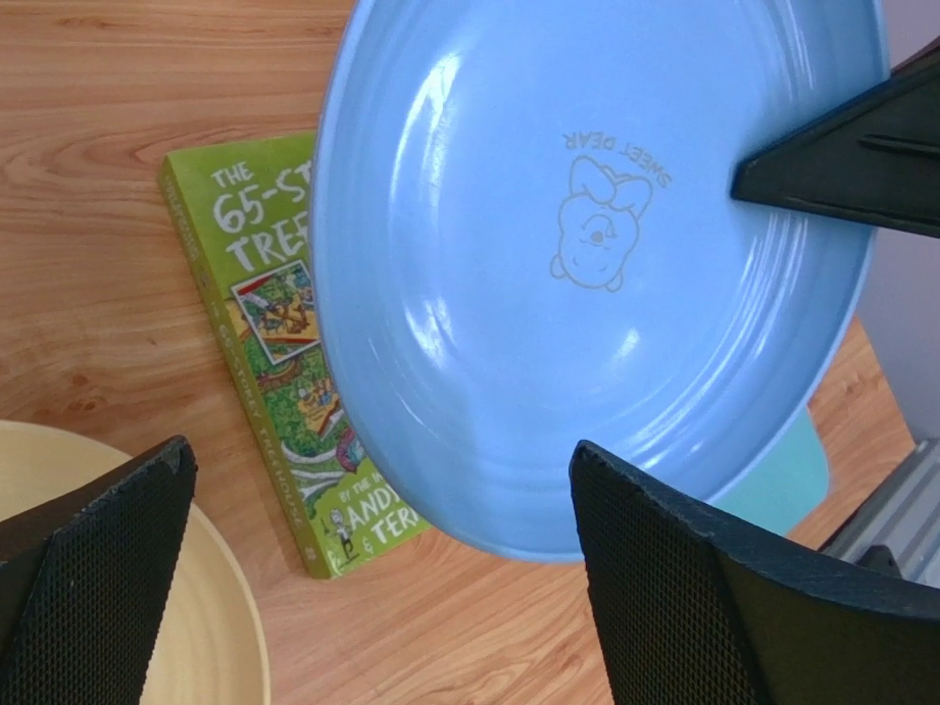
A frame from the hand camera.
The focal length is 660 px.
[request] In a right-to-left scan of the image, is the green book met after or before the midpoint?
[reply] after
[request] Laying a cloth over one half of the frame, right or left, which half leaves the green book uncovered?
[reply] right
